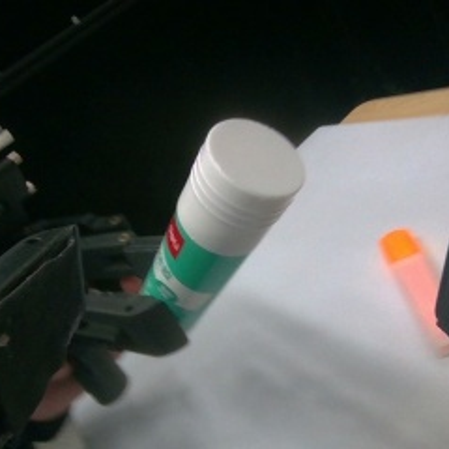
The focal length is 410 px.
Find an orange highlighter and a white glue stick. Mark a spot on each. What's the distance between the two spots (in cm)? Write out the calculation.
Orange highlighter: at (412, 270), depth ≈ 29.4 cm
White glue stick: at (244, 182), depth ≈ 9.0 cm
Gap in the image plane ≈ 14.2 cm
Depth gap = 29.4 − 9.0 = 20.4 cm
Straight-line distance = √(gap in the image plane² + depth gap²) = √(14.2² + 20.4²) = 24.9 cm
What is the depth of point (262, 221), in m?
0.10
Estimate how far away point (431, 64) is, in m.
1.40
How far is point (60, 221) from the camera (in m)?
0.22
